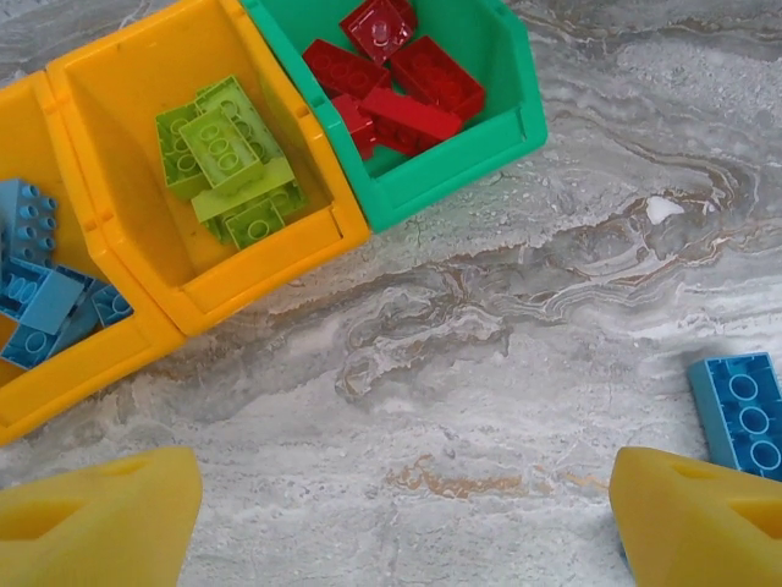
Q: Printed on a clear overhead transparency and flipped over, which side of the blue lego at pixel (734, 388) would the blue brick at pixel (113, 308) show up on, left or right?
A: right
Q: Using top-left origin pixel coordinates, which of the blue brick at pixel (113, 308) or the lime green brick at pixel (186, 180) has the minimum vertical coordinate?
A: the lime green brick
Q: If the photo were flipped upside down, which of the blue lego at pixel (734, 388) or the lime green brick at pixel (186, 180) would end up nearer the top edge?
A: the blue lego
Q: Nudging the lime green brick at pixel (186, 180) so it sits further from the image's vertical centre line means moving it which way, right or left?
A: left
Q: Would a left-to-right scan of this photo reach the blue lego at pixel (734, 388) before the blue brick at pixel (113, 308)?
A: no
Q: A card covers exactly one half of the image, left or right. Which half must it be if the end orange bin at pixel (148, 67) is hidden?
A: left
